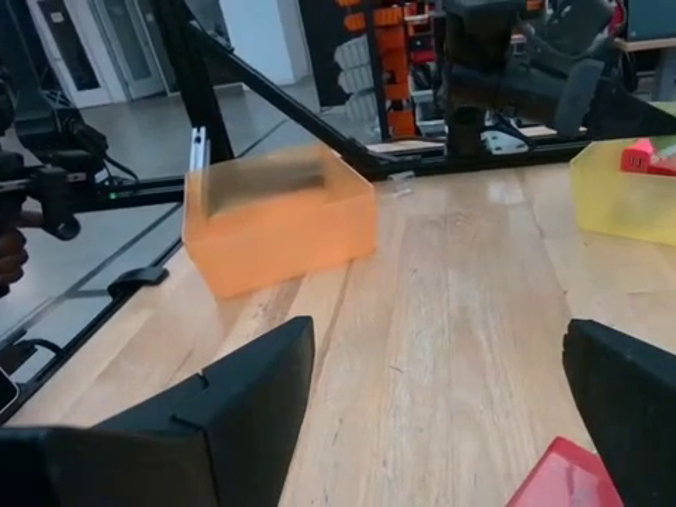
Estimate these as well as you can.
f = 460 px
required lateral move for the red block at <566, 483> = right
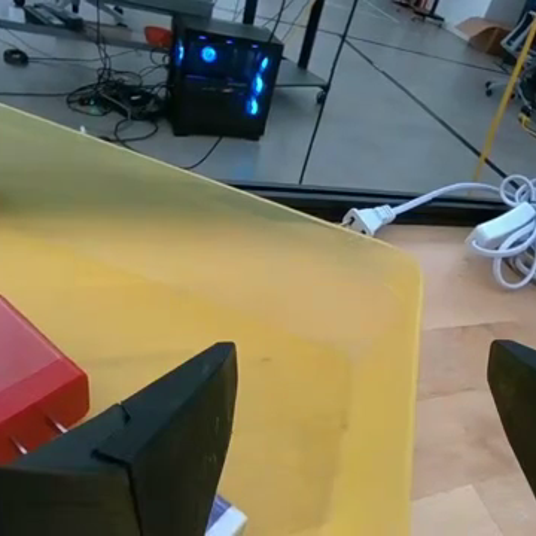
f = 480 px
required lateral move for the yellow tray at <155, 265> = left
